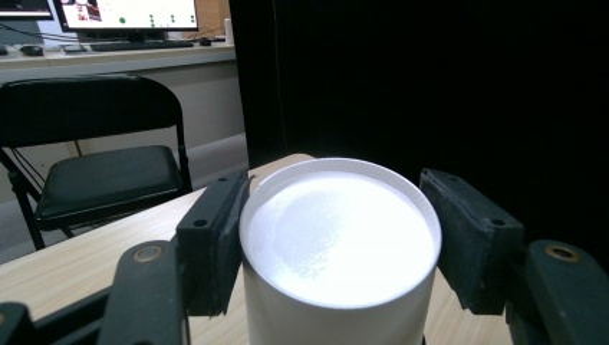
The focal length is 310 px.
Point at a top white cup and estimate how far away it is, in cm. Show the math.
Pixel: (338, 245)
Edge pixels: (243, 251), (438, 251)
Span in pixels = 438 - 243 = 195 px
True span ≈ 4.9 cm
Depth = focal length · true span / span in pixels = 310 · 4.9 / 195 = 7.8 cm
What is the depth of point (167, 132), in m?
1.52
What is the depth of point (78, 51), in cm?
132.9
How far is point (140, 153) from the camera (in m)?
1.16
